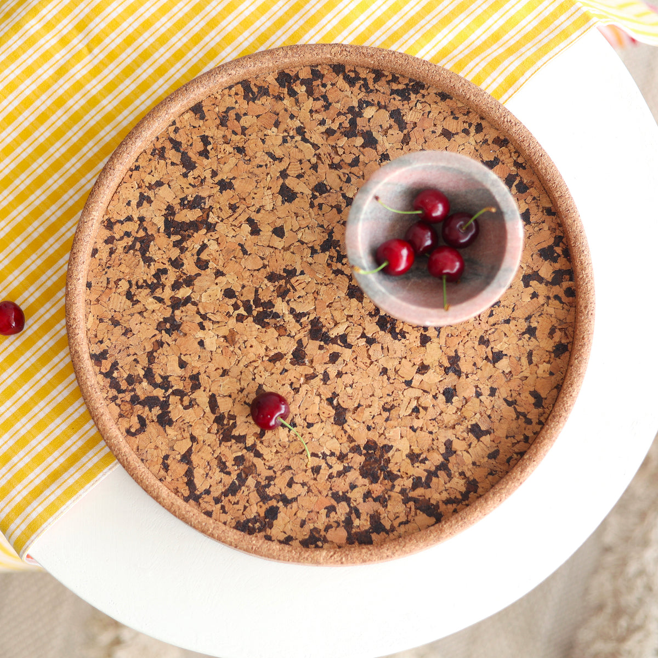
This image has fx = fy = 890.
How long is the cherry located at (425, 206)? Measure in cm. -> 4.5 cm
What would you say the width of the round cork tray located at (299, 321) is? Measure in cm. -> 33.1 cm
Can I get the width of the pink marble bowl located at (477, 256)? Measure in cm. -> 10.3 cm
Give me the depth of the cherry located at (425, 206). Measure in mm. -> 534 mm
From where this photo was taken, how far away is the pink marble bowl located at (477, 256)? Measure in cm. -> 54.4 cm
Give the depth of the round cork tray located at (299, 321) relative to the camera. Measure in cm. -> 56.8 cm
